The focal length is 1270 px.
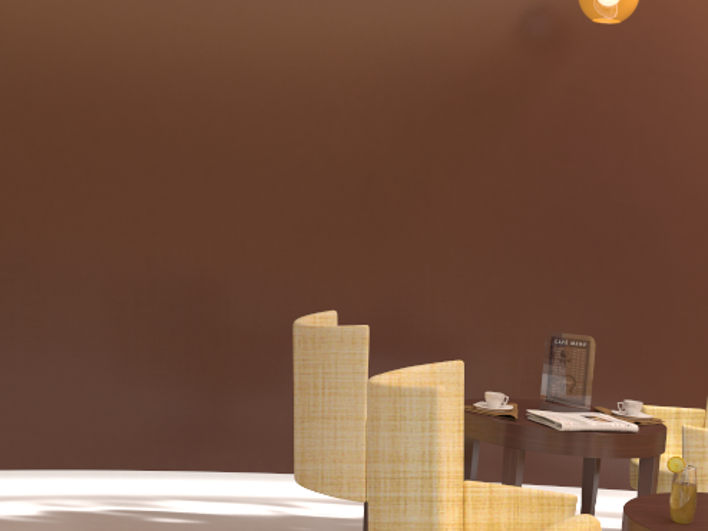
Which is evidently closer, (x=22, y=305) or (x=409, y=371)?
(x=409, y=371)

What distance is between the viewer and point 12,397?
6.00 metres

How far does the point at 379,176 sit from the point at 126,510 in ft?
6.82

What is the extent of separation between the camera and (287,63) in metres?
6.40

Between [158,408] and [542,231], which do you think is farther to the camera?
[542,231]

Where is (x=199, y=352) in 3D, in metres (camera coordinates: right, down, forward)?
(-0.76, 0.43, 6.34)

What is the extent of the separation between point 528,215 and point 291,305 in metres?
1.35

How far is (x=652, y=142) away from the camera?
683 centimetres

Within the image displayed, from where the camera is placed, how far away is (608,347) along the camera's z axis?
684cm

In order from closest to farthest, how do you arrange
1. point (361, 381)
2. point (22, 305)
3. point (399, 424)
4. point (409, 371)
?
point (399, 424) → point (409, 371) → point (361, 381) → point (22, 305)

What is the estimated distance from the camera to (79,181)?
6.07 metres

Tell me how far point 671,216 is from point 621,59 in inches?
35.2

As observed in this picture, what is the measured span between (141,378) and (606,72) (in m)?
2.93

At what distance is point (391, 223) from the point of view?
6591mm

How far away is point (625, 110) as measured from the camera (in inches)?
268

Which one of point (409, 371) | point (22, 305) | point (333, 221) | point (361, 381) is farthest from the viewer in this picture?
point (333, 221)

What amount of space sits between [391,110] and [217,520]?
2.24 m

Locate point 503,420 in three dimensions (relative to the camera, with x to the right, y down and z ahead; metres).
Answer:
(0.59, 0.60, 5.00)

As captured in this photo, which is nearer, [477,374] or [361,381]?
[361,381]

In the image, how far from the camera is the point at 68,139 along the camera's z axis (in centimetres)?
603

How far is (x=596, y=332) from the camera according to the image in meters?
6.82

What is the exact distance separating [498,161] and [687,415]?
5.45 feet

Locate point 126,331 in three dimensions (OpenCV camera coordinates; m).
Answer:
(-1.10, 0.32, 6.20)
